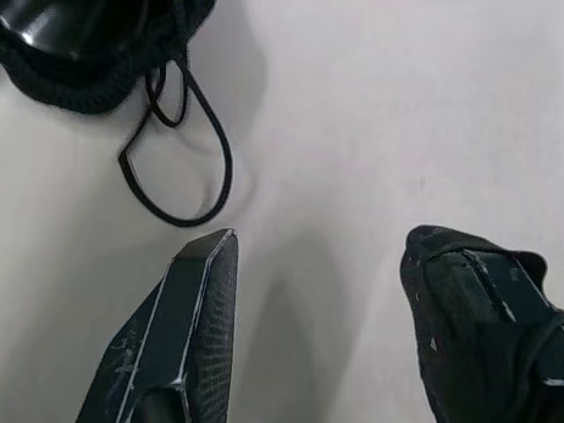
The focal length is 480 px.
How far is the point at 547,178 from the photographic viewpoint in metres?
0.151

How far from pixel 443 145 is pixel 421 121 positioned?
12 mm

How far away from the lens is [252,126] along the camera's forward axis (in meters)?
0.152

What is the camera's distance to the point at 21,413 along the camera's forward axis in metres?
0.100

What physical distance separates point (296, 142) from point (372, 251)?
4.4cm

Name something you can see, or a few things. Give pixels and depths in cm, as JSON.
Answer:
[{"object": "metal cup", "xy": [57, 6], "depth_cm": 12.5}]

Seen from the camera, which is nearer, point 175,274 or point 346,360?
point 175,274

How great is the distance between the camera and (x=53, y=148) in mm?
138

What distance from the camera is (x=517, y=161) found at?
0.154 m

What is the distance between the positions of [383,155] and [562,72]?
0.294ft

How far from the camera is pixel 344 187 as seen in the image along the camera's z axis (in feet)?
0.466

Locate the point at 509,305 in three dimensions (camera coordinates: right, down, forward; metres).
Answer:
(0.031, 0.013, 0.066)

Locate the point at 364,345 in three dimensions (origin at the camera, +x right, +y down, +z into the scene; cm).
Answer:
(1.9, 3.2, 11.4)

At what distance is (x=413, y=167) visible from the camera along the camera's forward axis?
5.88 inches

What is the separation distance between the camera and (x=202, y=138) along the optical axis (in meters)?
0.147

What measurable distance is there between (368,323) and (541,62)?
13.6 cm

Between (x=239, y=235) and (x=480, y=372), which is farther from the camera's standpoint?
(x=239, y=235)
